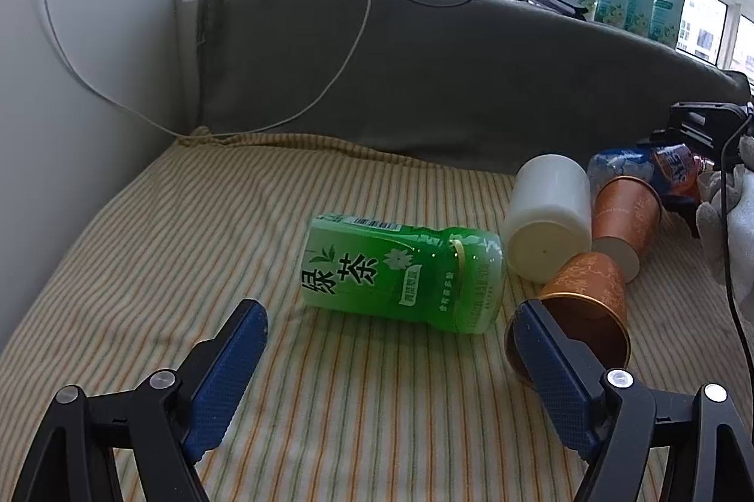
Q1. The green tea bottle length, in cm? No need to be exact.
A1. 11 cm

Q2. Ignore everything else; how wide is the green tea bottle, in cm? No need to be exact.
A2. 6 cm

Q3. Need to know the nearer one: the white cylinder near [546, 226] or the green tea bottle.
A3. The green tea bottle

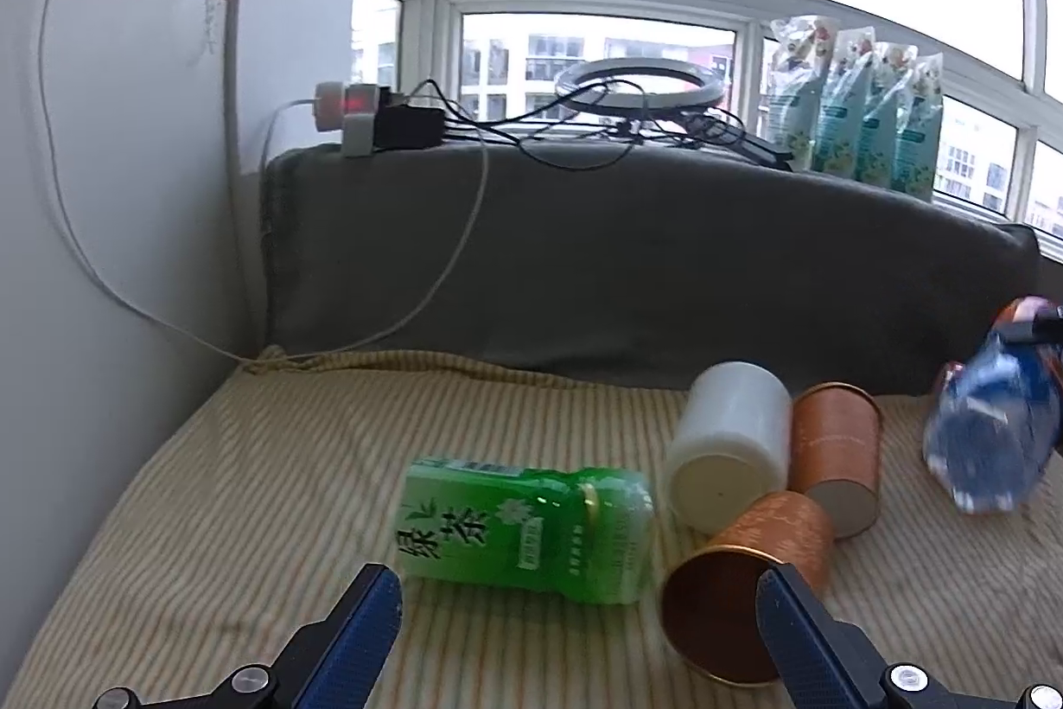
Q4. Need to know the nearer one: the white cylinder near [730, 447] or the green tea bottle.
A4. The green tea bottle

